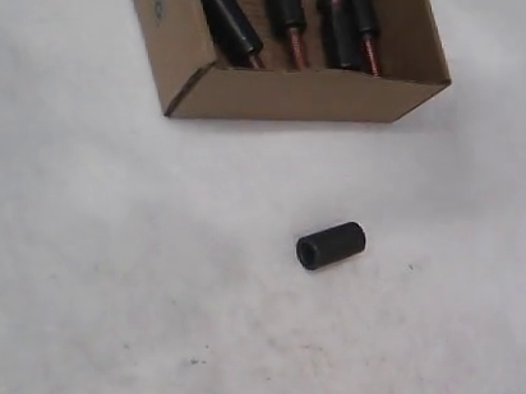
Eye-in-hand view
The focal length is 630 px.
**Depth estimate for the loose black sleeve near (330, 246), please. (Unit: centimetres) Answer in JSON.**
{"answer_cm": 30.9}

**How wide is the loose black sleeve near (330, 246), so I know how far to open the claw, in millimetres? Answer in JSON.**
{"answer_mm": 16}

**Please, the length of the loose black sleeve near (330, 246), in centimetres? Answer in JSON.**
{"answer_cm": 3.7}

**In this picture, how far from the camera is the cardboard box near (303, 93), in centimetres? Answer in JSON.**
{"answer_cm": 30.0}

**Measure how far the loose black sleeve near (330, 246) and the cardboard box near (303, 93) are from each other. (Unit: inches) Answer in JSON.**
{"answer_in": 2.9}

